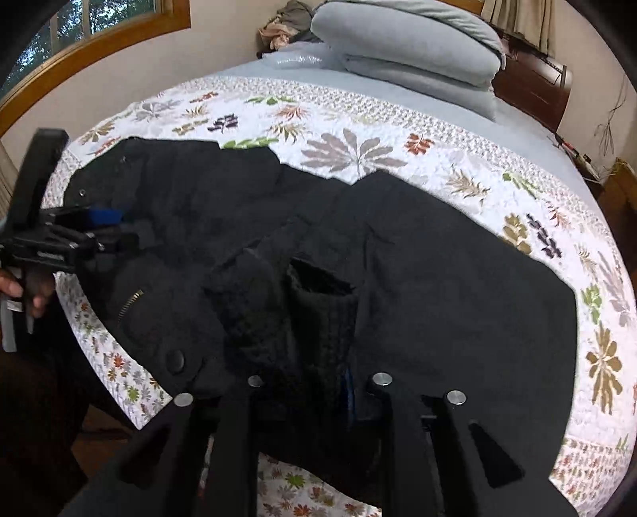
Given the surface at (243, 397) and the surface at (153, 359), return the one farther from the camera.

the surface at (153, 359)

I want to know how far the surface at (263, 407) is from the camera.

73 millimeters

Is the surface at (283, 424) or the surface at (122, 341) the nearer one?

the surface at (283, 424)

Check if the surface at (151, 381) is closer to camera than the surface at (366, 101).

yes

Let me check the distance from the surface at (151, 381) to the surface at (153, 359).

42 millimeters

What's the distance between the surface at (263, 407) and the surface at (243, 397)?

8 millimeters

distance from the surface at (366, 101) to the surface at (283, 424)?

722 millimeters

